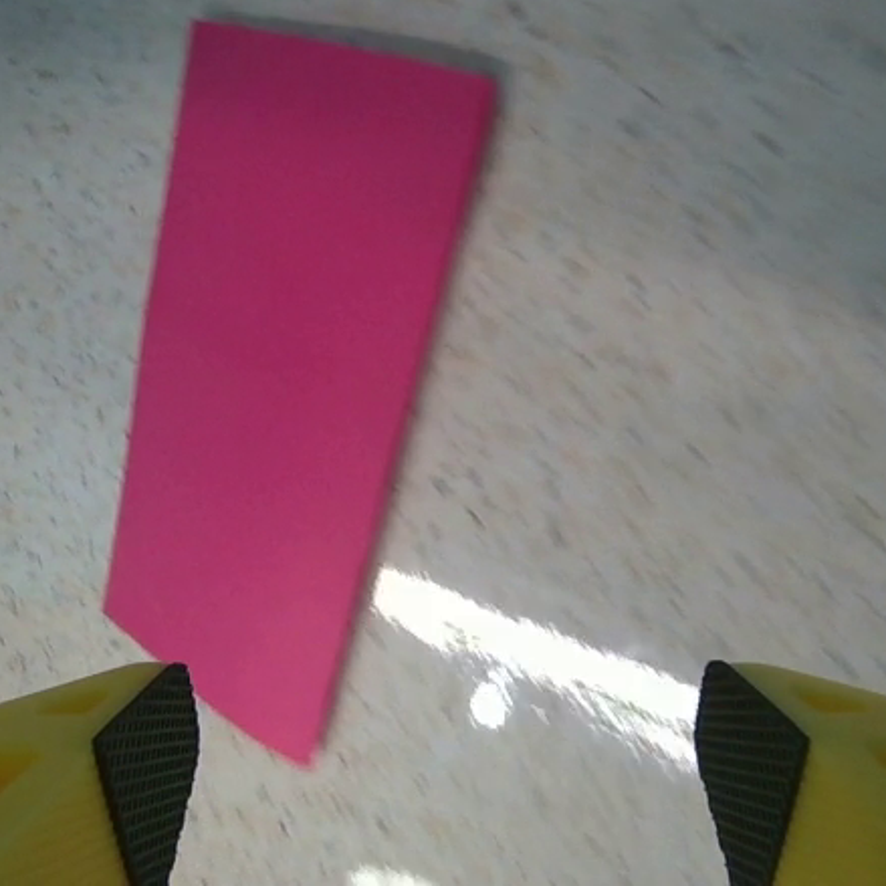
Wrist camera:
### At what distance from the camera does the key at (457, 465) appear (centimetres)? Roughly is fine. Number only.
key not visible

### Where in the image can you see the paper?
(301, 362)

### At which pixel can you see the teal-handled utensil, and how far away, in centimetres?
can't see any teal-handled utensil

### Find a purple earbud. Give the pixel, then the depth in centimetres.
not visible

